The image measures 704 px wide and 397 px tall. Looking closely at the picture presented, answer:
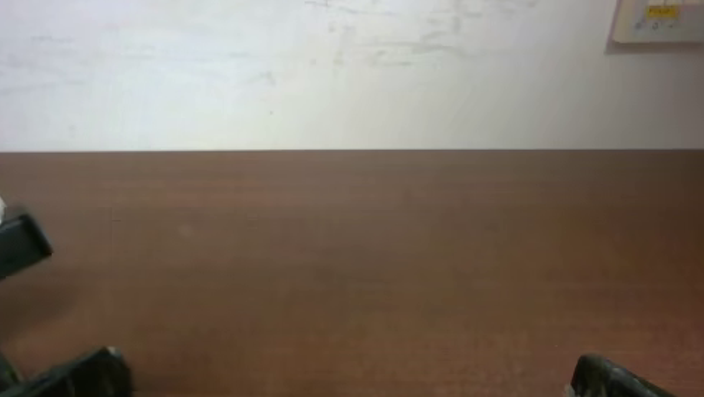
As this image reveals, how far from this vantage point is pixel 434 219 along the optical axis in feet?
1.576

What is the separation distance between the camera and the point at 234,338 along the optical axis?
332 millimetres

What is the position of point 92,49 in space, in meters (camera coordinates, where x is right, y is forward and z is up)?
(-0.313, 0.559, 0.179)

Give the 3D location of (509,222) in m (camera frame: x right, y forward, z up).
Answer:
(0.160, 0.476, -0.024)

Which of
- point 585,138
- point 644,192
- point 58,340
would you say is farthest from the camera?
point 585,138

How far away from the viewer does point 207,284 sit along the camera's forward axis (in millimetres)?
387

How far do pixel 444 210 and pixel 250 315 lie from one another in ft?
0.781

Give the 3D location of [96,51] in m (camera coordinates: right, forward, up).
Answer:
(-0.308, 0.560, 0.178)

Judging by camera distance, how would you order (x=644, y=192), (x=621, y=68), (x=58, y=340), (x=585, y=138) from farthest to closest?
(x=585, y=138)
(x=621, y=68)
(x=644, y=192)
(x=58, y=340)

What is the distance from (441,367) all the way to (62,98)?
56.4 centimetres

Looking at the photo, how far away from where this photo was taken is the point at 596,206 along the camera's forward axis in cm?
50.3

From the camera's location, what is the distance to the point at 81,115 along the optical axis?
1.962 ft

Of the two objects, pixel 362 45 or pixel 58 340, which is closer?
pixel 58 340

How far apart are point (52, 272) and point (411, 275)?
311 millimetres

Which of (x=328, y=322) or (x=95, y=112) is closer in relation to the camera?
(x=328, y=322)

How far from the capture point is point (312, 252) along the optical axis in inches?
16.83

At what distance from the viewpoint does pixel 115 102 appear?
59.1cm

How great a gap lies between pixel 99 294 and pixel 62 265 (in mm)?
66

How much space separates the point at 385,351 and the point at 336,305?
2.33 inches

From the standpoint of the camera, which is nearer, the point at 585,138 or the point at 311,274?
the point at 311,274

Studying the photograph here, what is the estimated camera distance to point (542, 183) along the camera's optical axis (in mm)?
551

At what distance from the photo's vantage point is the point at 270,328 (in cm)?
34.2

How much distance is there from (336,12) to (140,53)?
0.797 feet
